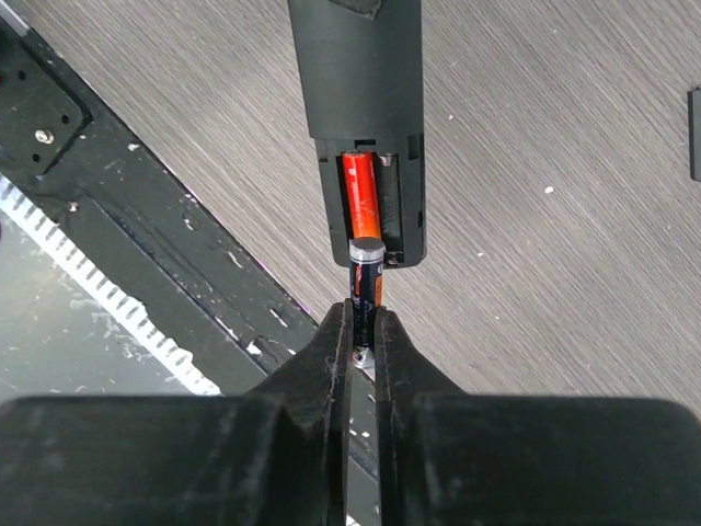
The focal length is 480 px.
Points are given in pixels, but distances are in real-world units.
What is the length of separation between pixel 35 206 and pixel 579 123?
403 millimetres

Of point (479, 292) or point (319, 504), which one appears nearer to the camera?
point (319, 504)

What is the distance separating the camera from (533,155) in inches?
11.90

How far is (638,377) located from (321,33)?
33.0 cm

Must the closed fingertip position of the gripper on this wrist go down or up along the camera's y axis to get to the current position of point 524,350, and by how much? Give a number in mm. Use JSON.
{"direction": "down", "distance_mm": 47}

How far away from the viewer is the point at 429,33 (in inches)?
11.55

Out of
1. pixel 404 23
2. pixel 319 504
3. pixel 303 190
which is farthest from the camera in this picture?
pixel 303 190

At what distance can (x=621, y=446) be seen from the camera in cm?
3.1

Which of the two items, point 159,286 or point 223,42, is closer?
point 223,42

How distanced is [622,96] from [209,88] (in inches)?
10.59

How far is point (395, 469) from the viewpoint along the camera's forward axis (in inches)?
2.02

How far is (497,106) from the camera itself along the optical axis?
298 millimetres

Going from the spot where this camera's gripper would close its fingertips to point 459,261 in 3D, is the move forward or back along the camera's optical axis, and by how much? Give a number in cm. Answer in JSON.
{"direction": "forward", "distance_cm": 18.3}

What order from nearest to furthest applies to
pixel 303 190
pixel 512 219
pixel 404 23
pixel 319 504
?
pixel 319 504 < pixel 404 23 < pixel 512 219 < pixel 303 190

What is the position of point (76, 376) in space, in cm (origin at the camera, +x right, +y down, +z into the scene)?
(-23.8, 9.9, 42.2)

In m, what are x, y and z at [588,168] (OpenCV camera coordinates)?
(0.155, -0.061, 0.298)

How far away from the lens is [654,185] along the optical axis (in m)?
0.294

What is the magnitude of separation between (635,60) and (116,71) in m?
0.342

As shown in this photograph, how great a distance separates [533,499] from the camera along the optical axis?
0.097 ft

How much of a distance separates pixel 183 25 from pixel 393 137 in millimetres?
241

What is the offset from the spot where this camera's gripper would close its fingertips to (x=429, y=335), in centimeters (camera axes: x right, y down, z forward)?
(5.5, 3.7, 20.4)

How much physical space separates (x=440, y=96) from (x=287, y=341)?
21.3cm

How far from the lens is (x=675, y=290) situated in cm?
31.0

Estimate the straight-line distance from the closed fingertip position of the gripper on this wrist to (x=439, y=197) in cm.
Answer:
19.2

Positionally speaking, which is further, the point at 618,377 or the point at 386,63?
the point at 618,377

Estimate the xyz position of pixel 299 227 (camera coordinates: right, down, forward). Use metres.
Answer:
(-0.036, -0.026, 0.347)

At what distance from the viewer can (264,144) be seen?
1.095 ft
